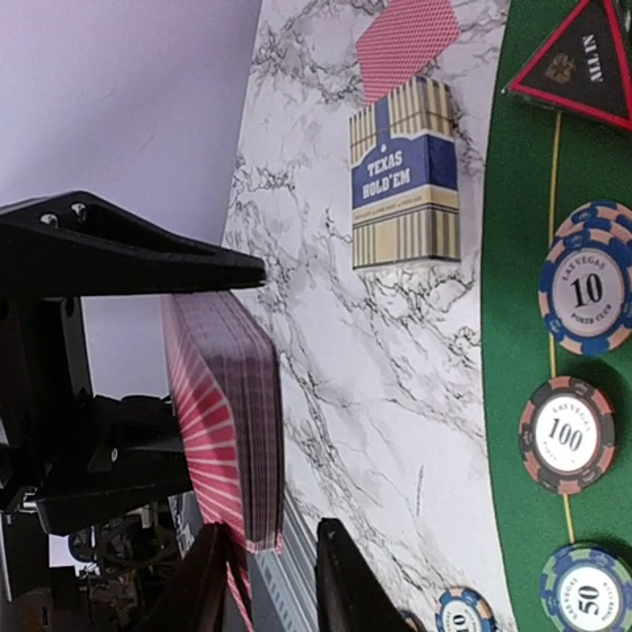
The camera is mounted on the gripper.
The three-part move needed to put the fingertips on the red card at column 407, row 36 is 8.0 centimetres to the right, 13.4 centimetres up and 20.3 centimetres forward.
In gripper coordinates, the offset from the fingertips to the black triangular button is 10.6 centimetres to the right, 11.1 centimetres up and 7.5 centimetres forward.
